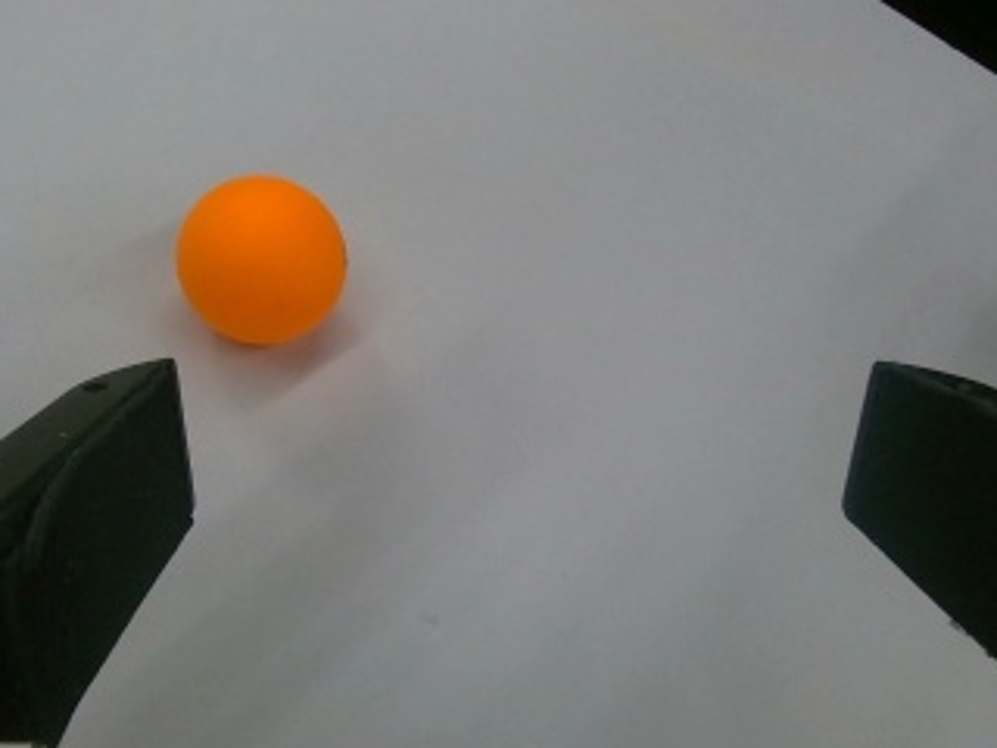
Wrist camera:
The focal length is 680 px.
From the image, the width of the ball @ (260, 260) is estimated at 0.039 m.
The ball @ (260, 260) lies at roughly 0.153 m from the camera.
